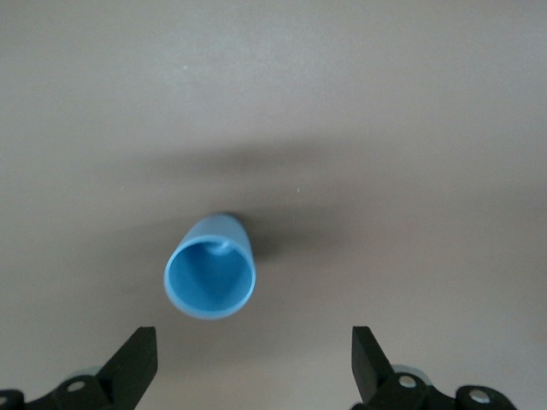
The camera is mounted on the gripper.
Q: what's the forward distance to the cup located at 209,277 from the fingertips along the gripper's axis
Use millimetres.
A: 198 mm
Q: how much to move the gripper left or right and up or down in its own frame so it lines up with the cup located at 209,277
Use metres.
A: 0.063 m to the left and 0.031 m down
